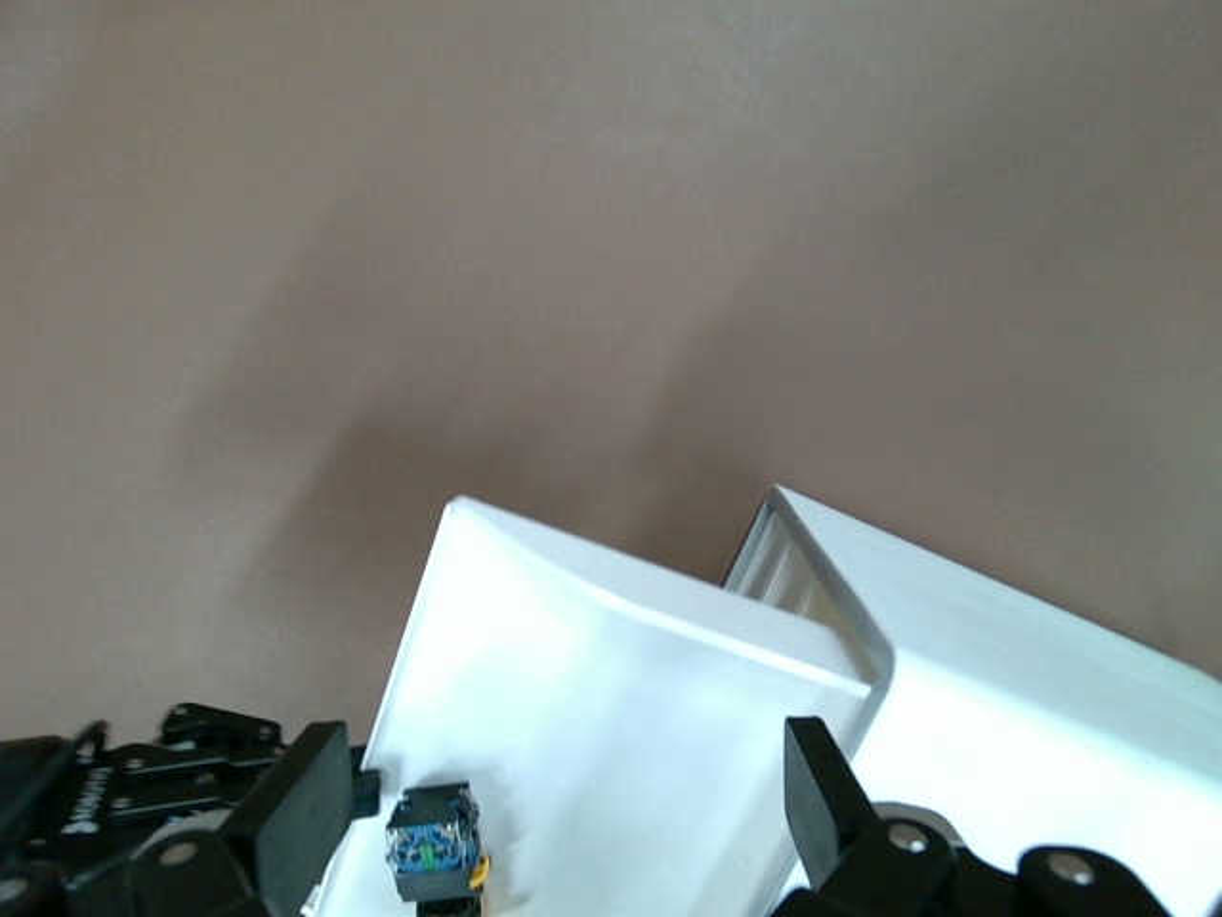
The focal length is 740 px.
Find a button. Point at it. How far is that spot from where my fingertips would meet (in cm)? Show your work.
Where the fingertips would meet: at (567, 730), depth ≈ 16.4 cm
Button: at (434, 851), depth ≈ 32.0 cm
Forward = object depth - fingertip depth = 32.0 - 16.4 = 15.6 cm
Right of the fingertips ≈ -6.8 cm
Down from the fingertips ≈ 11.0 cm
Distance = sqrt(forward^2 + right^2 + down^2) = sqrt(15.6^2 + (-6.8)^2 + 11.0^2) = 20.3 cm
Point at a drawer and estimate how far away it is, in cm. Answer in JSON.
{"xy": [613, 669], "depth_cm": 32.0}
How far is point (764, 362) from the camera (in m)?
0.515
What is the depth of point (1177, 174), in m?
0.478
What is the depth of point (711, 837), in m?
0.332
